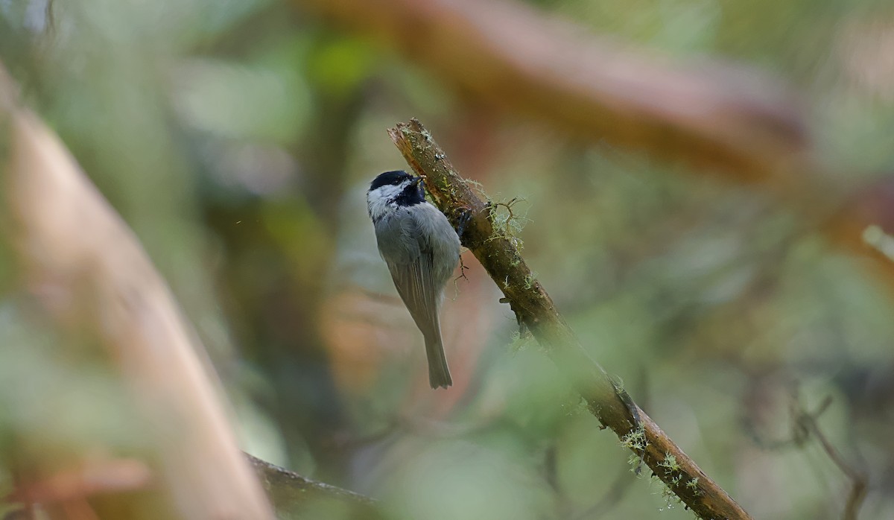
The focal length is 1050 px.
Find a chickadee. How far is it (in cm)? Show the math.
Location: (415, 256)
Endpoints: (395, 173), (447, 385)
Size in pixels = sqrt((447 - 395)**2 + (385 - 173)**2) = 218 px
True size ~ 12.0 cm
Distance = focal length * true size / size in pixels = 1050 * 12.0 / 218 = 57.8 cm
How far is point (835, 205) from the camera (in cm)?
68.9
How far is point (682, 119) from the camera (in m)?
0.67
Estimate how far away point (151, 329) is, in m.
0.49
